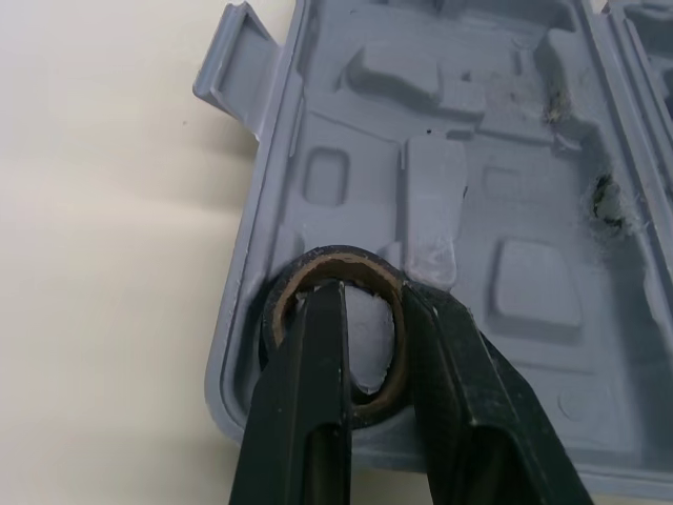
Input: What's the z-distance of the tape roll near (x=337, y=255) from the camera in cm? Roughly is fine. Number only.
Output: 11
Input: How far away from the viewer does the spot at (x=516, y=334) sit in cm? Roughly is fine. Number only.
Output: 12
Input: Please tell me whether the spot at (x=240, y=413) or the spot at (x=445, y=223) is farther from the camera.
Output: spot at (x=445, y=223)
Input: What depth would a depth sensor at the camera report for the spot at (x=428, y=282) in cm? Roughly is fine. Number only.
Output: 11
